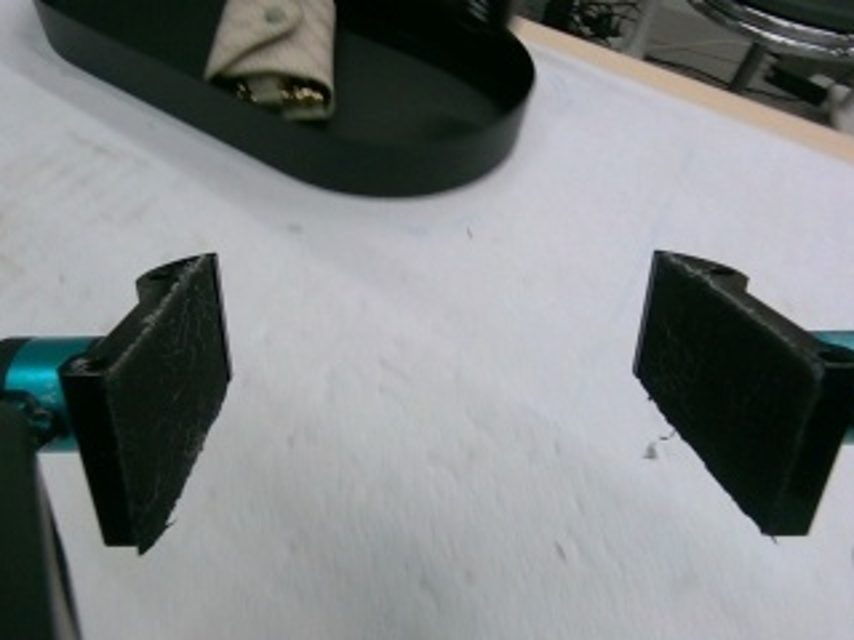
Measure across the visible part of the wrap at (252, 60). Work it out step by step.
True size ≈ 6.1 cm
Edge pixels: (209, 60), (332, 60)
Size in pixels = 332 − 209 = 123 px
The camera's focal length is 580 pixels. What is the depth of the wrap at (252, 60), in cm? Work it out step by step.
Distance = focal length × true size ÷ size in pixels = 580 × 6.1 ÷ 123 = 28.8 cm
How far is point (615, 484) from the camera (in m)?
0.183
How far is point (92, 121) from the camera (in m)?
0.282
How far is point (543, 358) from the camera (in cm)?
21.2
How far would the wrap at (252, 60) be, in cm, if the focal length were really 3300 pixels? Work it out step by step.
Distance = focal length × true size ÷ size in pixels = 3300 × 6.1 ÷ 123 = 163.7 cm
